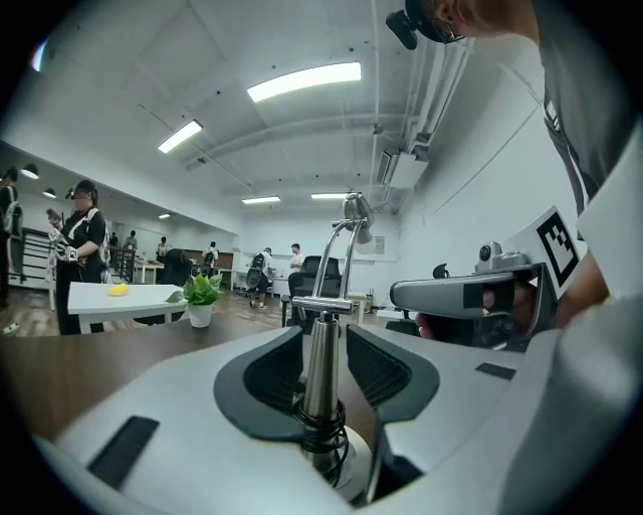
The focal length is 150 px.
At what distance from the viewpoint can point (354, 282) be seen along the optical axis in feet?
14.63

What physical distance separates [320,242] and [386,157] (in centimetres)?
305.9

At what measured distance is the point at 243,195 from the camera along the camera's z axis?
4.19 m

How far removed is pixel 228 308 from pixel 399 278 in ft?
14.62

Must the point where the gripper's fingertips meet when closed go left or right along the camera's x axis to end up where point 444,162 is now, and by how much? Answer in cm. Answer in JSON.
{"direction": "right", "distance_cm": 181.0}

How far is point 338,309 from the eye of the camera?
0.424ft

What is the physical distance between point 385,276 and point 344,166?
126.20 inches

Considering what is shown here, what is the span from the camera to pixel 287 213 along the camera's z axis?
492.8 cm

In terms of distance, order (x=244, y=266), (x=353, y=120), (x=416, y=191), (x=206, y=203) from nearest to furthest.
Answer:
1. (x=353, y=120)
2. (x=416, y=191)
3. (x=206, y=203)
4. (x=244, y=266)

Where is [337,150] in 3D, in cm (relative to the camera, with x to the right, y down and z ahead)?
(26.9, -211.5, 267.9)

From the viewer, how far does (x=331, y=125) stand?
2107mm

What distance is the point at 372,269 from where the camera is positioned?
4.40m

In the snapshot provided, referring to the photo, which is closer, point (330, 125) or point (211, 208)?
point (330, 125)

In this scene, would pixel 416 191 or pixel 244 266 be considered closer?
pixel 416 191

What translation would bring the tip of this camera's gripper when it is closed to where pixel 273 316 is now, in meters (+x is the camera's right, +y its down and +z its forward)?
(-1.024, 1.183, 2.778)

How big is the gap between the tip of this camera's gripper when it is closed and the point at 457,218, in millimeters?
2342

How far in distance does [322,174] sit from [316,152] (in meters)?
0.75

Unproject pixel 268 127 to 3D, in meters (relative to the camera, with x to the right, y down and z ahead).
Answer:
(-0.986, -2.313, 2.156)

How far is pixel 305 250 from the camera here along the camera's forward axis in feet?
15.54

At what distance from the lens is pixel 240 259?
5038 mm

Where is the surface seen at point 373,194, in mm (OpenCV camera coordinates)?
(1365, -1685, 3901)

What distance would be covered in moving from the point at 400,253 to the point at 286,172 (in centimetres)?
384.2

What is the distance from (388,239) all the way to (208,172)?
215.19 inches

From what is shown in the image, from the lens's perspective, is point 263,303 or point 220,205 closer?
point 263,303

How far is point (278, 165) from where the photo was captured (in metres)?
3.23

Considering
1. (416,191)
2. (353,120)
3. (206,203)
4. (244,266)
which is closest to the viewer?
(353,120)

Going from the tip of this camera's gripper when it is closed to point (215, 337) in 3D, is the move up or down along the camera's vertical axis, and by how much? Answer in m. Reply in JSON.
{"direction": "down", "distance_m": 0.243}
